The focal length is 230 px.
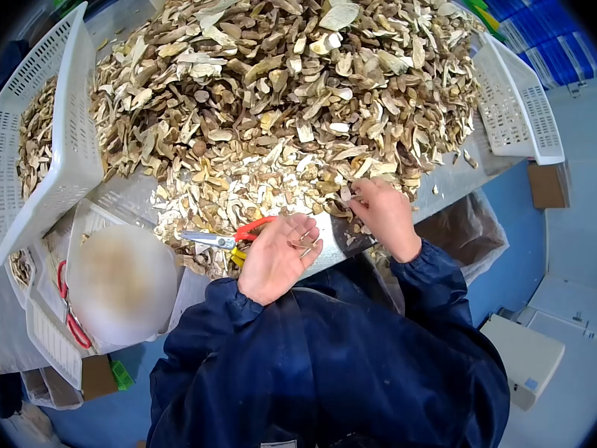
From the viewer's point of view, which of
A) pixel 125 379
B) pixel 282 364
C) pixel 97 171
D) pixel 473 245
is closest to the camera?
pixel 282 364

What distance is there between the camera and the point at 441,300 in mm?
310

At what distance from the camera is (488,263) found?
0.516 metres

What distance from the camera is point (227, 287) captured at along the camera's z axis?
0.917 feet

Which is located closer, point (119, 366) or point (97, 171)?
point (97, 171)

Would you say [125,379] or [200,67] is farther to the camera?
[125,379]

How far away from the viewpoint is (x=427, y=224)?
3.119 ft

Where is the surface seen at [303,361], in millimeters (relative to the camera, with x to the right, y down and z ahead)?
(5, 137, 201)

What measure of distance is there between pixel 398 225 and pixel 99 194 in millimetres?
549

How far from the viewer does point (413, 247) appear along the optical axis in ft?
1.000

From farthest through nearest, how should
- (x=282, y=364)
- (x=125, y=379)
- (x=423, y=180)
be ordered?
(x=125, y=379)
(x=423, y=180)
(x=282, y=364)

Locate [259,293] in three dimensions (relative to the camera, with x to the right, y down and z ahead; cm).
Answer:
(-5.0, 8.9, 28.4)

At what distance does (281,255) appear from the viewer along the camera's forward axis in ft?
1.056

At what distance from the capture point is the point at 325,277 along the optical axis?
0.440m

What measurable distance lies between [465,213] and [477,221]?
2.31 inches

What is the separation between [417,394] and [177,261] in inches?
15.70

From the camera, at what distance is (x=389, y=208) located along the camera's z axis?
301mm

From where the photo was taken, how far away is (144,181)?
353 millimetres

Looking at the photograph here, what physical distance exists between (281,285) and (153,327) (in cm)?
28.7

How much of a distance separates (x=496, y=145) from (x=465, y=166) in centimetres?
21.0

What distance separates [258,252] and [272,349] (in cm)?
12.4

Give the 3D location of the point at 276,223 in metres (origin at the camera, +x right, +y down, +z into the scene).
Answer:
(-0.029, -0.001, 0.304)
